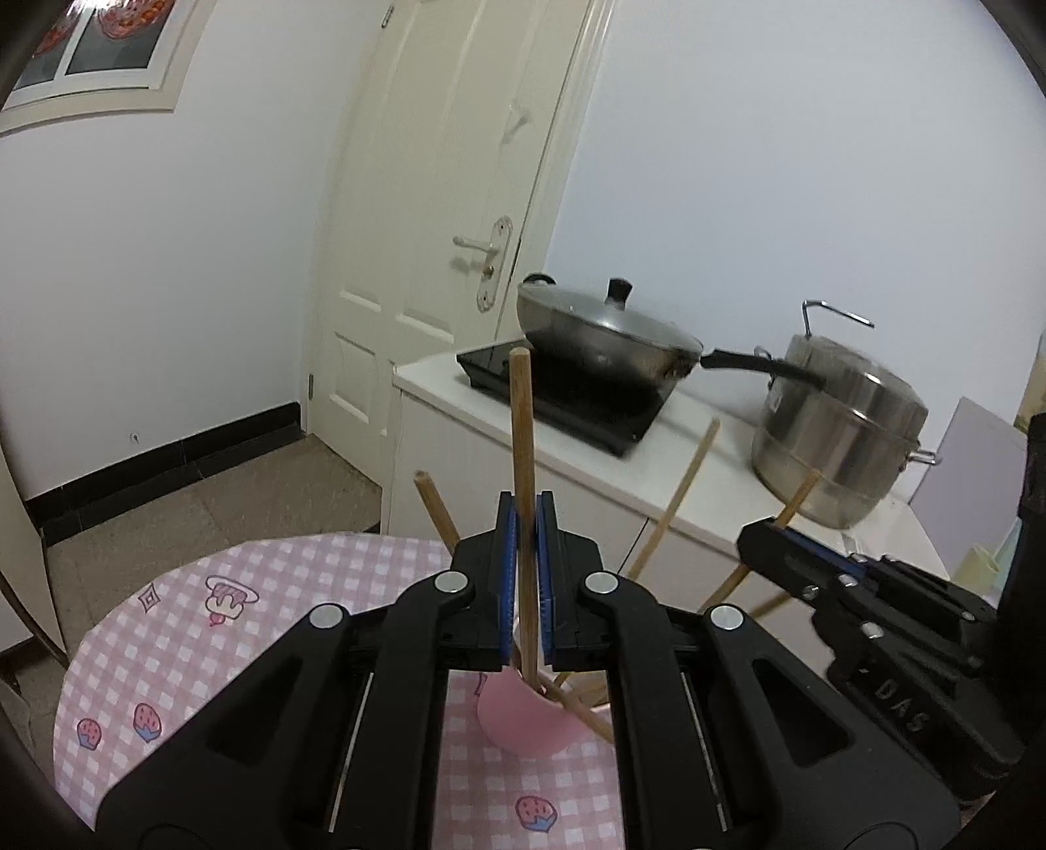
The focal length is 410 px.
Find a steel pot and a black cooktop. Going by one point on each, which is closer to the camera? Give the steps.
Steel pot: pixel (855, 429), depth ≈ 41.5 cm
Black cooktop: pixel (612, 417), depth ≈ 51.7 cm
Comparison: 41.5 < 51.7
Closer to the camera: steel pot
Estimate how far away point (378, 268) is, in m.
1.195
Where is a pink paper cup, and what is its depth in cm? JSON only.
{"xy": [521, 721], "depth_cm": 18.0}
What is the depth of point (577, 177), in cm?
83.2
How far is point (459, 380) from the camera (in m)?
0.593
